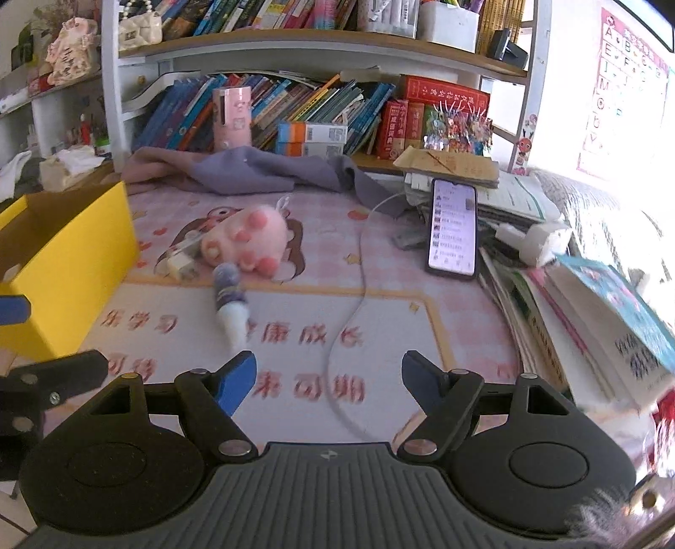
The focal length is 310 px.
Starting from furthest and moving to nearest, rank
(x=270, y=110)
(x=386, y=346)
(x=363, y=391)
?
1. (x=270, y=110)
2. (x=386, y=346)
3. (x=363, y=391)

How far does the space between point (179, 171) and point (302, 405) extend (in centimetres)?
53.3

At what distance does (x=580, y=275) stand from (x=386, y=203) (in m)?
0.36

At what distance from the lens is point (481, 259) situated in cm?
40.8

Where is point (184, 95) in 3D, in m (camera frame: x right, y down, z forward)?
(-0.337, -0.440, 0.592)

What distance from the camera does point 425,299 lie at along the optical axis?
364 millimetres

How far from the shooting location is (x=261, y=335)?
305mm

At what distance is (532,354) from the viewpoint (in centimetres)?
28.1

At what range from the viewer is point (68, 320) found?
23.9 cm

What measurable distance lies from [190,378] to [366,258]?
13.90 inches

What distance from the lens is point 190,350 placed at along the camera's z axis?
280mm

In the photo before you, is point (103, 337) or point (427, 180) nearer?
point (103, 337)

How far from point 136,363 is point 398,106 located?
0.68m

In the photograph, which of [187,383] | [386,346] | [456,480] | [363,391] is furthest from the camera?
[386,346]

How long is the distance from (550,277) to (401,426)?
0.24m

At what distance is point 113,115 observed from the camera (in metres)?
0.53

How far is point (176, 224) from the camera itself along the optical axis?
0.47 metres

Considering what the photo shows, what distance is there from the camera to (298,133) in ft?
1.95

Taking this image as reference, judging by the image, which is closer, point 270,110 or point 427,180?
point 427,180

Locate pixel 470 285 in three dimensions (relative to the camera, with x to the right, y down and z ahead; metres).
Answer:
(0.191, 0.004, 0.392)

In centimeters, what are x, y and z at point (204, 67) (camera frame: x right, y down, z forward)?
(-34.5, -60.2, 68.6)

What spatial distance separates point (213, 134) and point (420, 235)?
532 mm

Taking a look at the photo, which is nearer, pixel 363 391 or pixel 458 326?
pixel 363 391
